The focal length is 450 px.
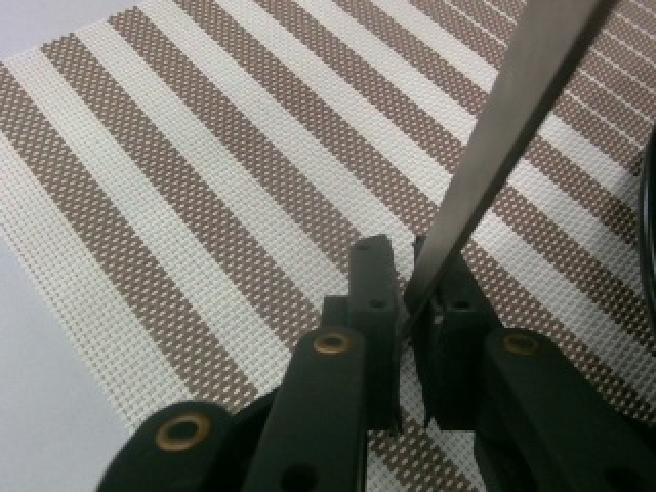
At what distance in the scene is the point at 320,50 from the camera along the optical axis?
0.15 meters

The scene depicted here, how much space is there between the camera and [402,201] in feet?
0.41

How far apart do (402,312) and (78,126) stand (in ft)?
0.37

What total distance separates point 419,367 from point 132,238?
0.08 metres

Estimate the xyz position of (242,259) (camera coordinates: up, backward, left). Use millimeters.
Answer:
(-3, -117, 22)

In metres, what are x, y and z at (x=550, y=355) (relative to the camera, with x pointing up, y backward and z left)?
(-0.016, -0.063, -0.033)

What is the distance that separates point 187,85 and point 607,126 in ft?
0.45

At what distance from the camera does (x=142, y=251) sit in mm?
118

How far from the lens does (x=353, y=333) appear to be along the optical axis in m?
0.07

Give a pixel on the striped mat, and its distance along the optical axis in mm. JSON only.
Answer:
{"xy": [181, 185], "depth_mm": 127}

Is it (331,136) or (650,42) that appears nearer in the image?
(331,136)

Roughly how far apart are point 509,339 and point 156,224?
0.306 ft

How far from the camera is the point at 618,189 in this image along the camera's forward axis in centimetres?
12.9

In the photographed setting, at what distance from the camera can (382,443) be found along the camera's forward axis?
0.10m

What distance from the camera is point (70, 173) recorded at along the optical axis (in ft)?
0.42

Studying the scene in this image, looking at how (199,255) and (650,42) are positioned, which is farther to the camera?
(650,42)

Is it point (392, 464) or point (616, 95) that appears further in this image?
point (616, 95)

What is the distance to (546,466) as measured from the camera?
0.159ft
